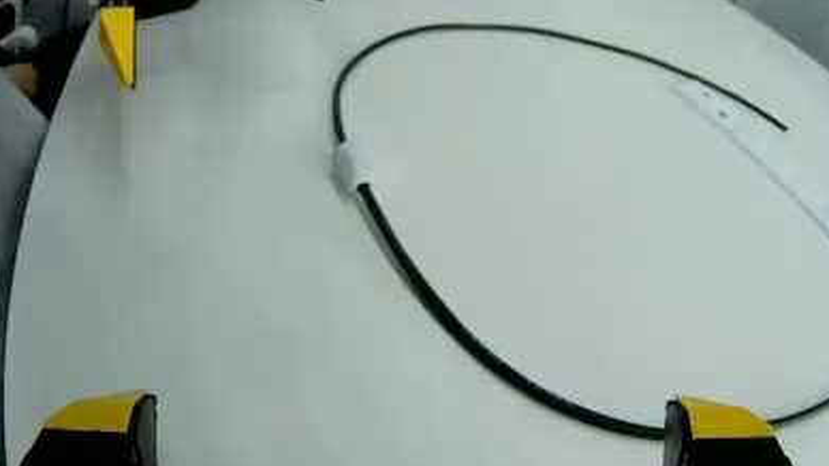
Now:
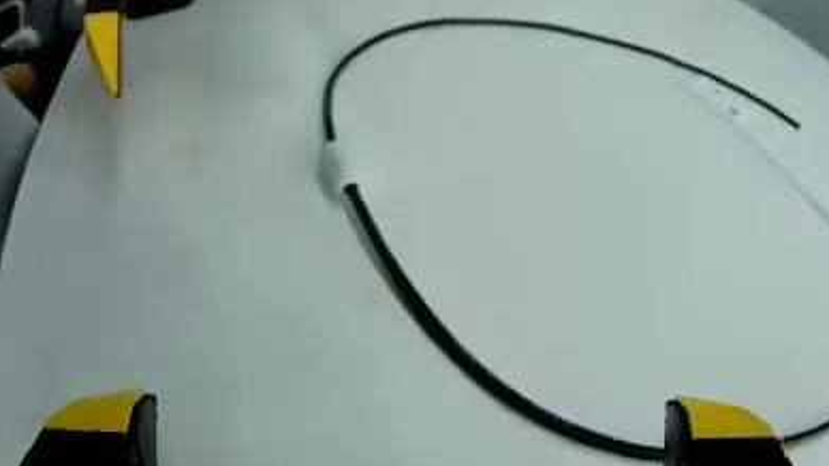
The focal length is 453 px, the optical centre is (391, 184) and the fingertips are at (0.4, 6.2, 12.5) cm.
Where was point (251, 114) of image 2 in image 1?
[260, 113]
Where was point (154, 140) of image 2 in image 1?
[164, 138]
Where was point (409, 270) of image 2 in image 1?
[421, 267]
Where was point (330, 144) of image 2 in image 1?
[341, 145]
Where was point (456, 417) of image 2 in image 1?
[467, 406]
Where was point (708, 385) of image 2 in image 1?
[701, 378]
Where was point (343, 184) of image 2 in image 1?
[355, 183]
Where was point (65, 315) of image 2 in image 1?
[79, 312]
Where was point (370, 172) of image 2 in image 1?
[380, 172]
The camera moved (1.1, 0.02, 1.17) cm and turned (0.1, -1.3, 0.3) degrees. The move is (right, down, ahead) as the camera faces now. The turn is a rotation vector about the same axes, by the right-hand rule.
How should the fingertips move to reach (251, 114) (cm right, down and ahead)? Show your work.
Same point in image 1: (260, 113)
Lens distortion: small
With the camera's turn undone = (260, 113) rotated by (-0.1, 1.3, -0.3) degrees = (271, 115)
Parallax in x = 271 - 251 = 20 px
Pixels from centre = 271 - 391 = -120 px
Depth = (focal length * move right - pixels from centre * move ahead) / parallax = (453 * 1.1 - (-120) * 1.17) / 20 = (498.3 - (-140.4)) / 20 = 638.7 / 20 = 31.9 cm
Right of the camera ~ -10.3 cm
Down from the camera ~ -5.1 cm
Offset = (right, down, depth) - fingertips = (-10.3, -5.1, 31.9) - (0.4, 6.2, 12.5) = (-10.7, -11.3, 19.4) cm
If I closed now, would that point be between the fingertips? no
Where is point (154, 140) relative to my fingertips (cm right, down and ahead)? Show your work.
Same point in image 1: (164, 138)
Lens distortion: too large to triangulate
Estimated depth ~ 28.7 cm
Right of the camera ~ -16.6 cm
Down from the camera ~ -3.1 cm
Offset = (right, down, depth) - fingertips = (-16.6, -3.1, 28.7) - (0.4, 6.2, 12.5) = (-17.0, -9.3, 16.2) cm
If I closed now, would that point be between the fingertips? no
